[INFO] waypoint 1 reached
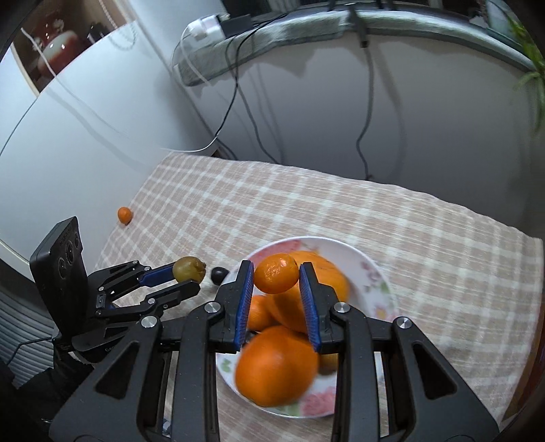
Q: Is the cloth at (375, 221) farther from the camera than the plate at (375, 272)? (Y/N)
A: Y.
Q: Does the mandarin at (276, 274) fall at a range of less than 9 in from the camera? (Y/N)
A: Y.
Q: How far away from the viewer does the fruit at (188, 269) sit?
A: In camera coordinates, the fruit at (188, 269) has a depth of 7.3 in.
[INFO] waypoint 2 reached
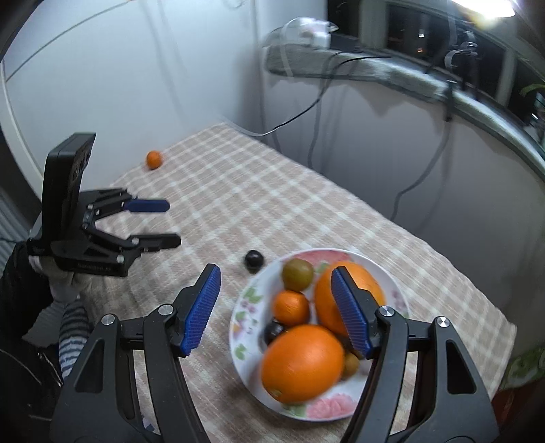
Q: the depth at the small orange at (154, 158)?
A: In this image, the depth of the small orange at (154, 158) is roughly 15.1 in.
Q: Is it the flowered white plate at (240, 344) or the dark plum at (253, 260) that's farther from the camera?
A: Depth comparison of the flowered white plate at (240, 344) and the dark plum at (253, 260): the farther is the dark plum.
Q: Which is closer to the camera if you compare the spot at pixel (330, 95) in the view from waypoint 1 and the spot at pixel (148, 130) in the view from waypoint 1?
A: Looking at the spot at pixel (330, 95) in the view from waypoint 1 and the spot at pixel (148, 130) in the view from waypoint 1, the camera sits closer to the spot at pixel (330, 95) in the view from waypoint 1.
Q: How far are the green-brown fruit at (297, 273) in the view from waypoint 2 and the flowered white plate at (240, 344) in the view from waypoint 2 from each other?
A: The estimated distance from the flowered white plate at (240, 344) in the view from waypoint 2 to the green-brown fruit at (297, 273) in the view from waypoint 2 is 3.4 in.
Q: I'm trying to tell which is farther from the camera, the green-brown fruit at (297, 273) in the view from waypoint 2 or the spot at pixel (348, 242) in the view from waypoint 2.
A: Between the green-brown fruit at (297, 273) in the view from waypoint 2 and the spot at pixel (348, 242) in the view from waypoint 2, the one lying at greater depth is the spot at pixel (348, 242) in the view from waypoint 2.
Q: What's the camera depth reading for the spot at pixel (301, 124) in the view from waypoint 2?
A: From the lens, the spot at pixel (301, 124) in the view from waypoint 2 is about 20.3 in away.
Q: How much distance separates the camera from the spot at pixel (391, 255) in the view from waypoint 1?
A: The distance between the lens and the spot at pixel (391, 255) in the view from waypoint 1 is 7.7 in.
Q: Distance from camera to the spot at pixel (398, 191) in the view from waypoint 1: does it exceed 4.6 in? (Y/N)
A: Y.
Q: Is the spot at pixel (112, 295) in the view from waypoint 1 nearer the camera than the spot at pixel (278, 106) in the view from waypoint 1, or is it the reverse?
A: Between the spot at pixel (112, 295) in the view from waypoint 1 and the spot at pixel (278, 106) in the view from waypoint 1, the lens is nearest to the spot at pixel (112, 295) in the view from waypoint 1.
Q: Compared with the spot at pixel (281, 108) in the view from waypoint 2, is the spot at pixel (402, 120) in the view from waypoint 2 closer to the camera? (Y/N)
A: Y.
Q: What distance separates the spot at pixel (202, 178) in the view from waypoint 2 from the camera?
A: By my estimate, the spot at pixel (202, 178) in the view from waypoint 2 is 14.2 in from the camera.
